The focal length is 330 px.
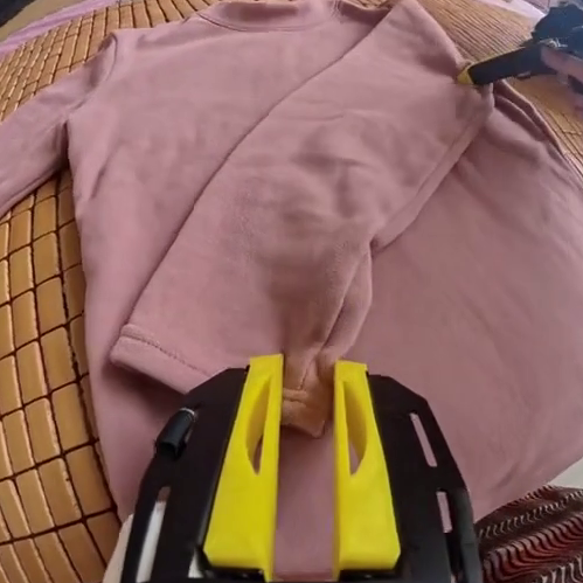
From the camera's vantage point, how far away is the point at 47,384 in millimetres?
186

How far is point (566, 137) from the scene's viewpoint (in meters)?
0.355

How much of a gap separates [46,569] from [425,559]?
0.818 ft

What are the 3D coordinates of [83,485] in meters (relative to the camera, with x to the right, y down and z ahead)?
(-0.136, 0.115, 0.160)

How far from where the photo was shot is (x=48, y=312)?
208mm

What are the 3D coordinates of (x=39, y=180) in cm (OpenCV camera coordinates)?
(-23.3, -11.4, 25.1)

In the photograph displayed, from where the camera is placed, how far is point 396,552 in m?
0.051

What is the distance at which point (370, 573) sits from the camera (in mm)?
49

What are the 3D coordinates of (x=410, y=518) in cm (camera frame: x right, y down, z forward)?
(2.7, 4.9, 5.8)

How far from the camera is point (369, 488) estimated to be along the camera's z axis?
0.217 feet

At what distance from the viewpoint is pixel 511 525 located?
0.376 m

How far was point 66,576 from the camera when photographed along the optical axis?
13.1 cm

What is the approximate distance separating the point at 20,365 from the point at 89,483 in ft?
0.339

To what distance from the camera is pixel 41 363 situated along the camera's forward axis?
0.192 meters
